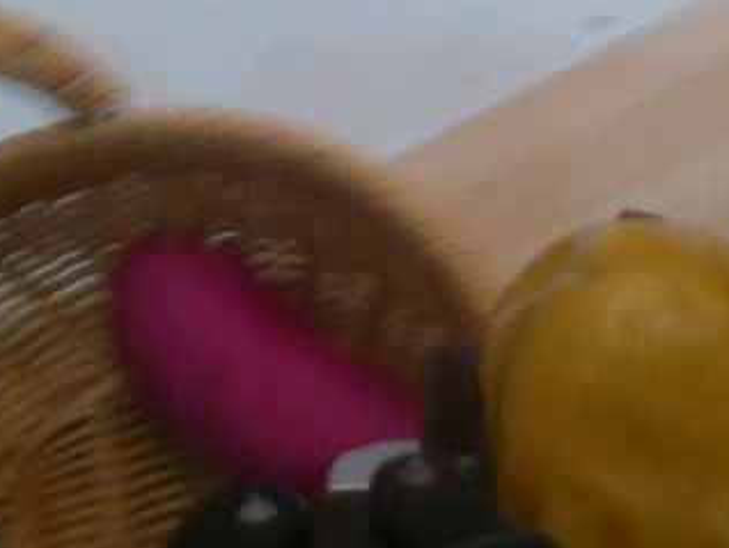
Looking through the camera, the surface at (186, 21) is about 47.1 centimeters away.
From the viewpoint of this photo, the surface at (640, 423) is 14.7 centimeters away.
In camera coordinates, the surface at (576, 301) has a depth of 15.6 centimeters.
The camera sees the surface at (333, 533) at a depth of 14.1 centimeters.
From where the picture was taken, the surface at (118, 404) is about 41.3 centimeters away.
The depth of the surface at (44, 95) is 36.5 centimeters.
In camera coordinates, the surface at (8, 478) has a depth of 41.7 centimeters.
The actual distance between the surface at (44, 95) and the surface at (576, 301) is close to 24.0 centimeters.
